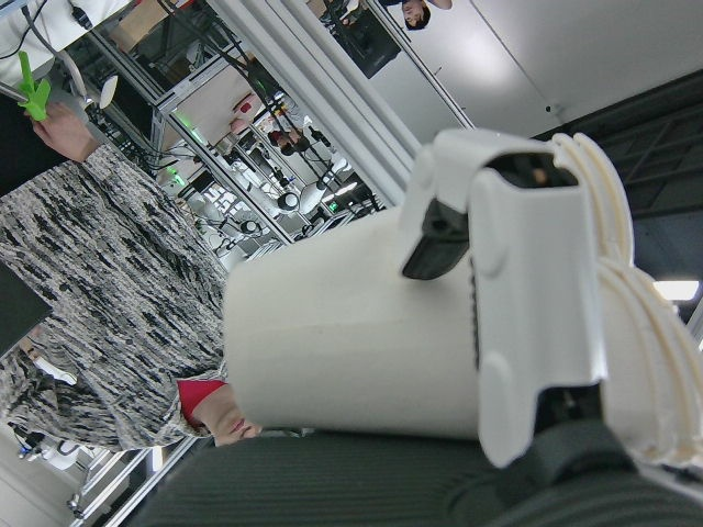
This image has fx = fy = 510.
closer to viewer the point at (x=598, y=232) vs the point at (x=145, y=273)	The point at (x=598, y=232)
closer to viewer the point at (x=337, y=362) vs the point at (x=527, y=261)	The point at (x=527, y=261)
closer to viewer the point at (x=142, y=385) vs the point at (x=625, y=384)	The point at (x=625, y=384)
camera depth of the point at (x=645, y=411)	10 centimetres
